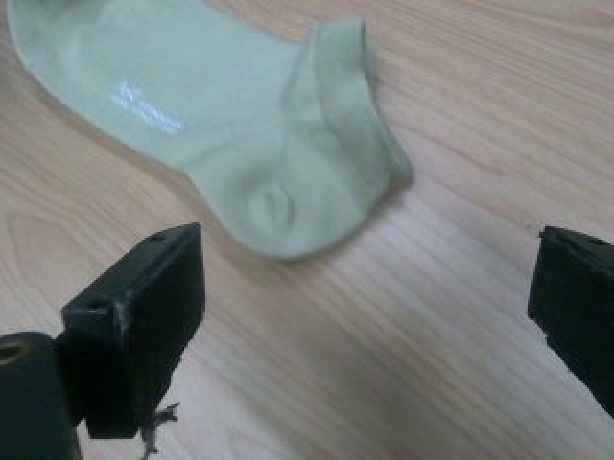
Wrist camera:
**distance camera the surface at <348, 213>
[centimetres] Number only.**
15.4

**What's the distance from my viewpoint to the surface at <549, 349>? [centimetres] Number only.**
12.7

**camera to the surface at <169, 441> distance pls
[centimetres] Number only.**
13.1

